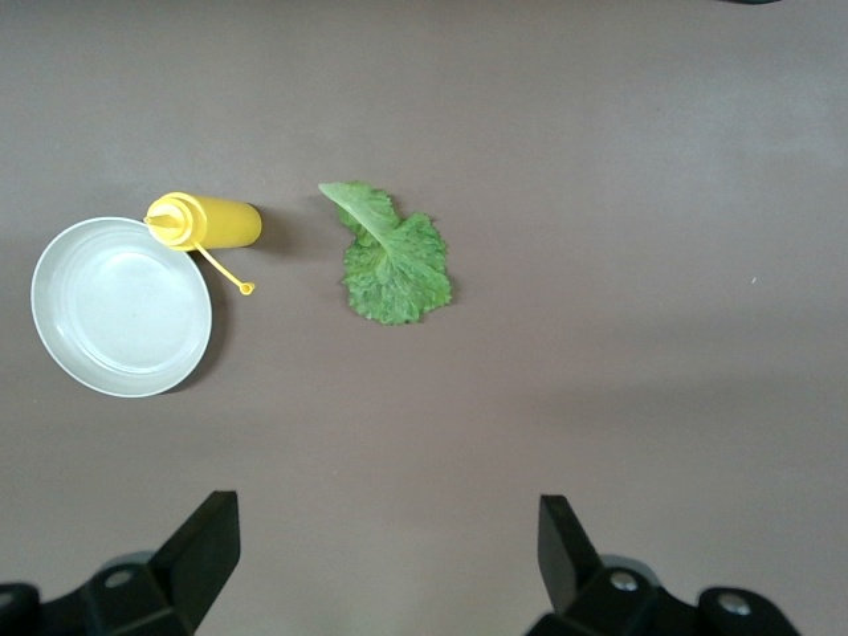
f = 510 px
Which way should the gripper move sideways to get away from the yellow squeeze bottle, left or right?
Answer:
right
Is the yellow squeeze bottle to the right of the green lettuce leaf or to the left of it, in the image?
Answer:
left
